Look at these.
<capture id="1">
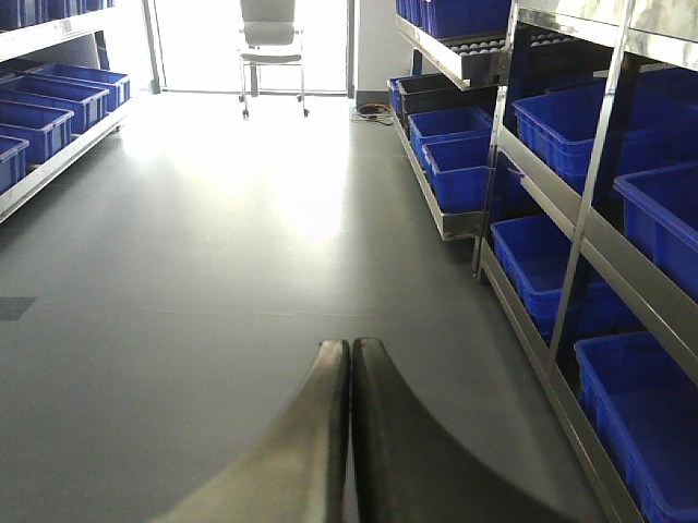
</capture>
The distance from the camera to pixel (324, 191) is 2.79 m.
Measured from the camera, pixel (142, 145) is 3.50 m away.
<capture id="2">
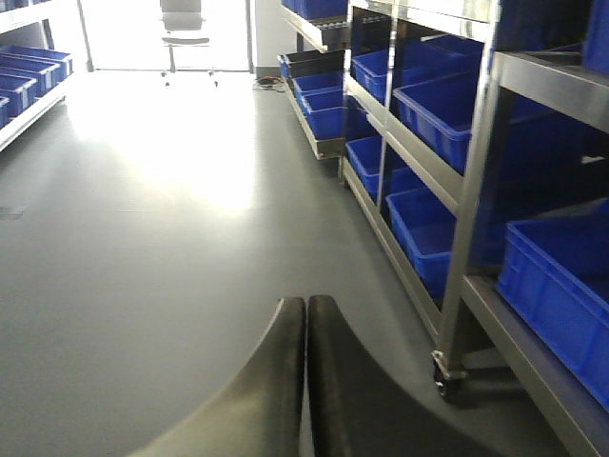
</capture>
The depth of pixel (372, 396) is 0.07 m.
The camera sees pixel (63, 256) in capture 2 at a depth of 1.89 m.
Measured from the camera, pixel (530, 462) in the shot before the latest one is 1.25 m away.
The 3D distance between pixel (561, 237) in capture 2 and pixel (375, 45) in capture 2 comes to 1.52 m.
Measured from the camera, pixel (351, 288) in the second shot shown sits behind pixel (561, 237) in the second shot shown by 0.65 m.
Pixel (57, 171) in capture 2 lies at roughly 2.69 m from the camera.
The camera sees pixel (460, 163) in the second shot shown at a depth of 1.17 m.
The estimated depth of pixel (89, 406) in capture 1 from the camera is 1.42 m.
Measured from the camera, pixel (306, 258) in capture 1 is 2.15 m away.
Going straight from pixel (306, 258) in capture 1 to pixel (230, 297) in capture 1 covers 0.38 m.
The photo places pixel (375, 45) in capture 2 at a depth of 2.29 m.
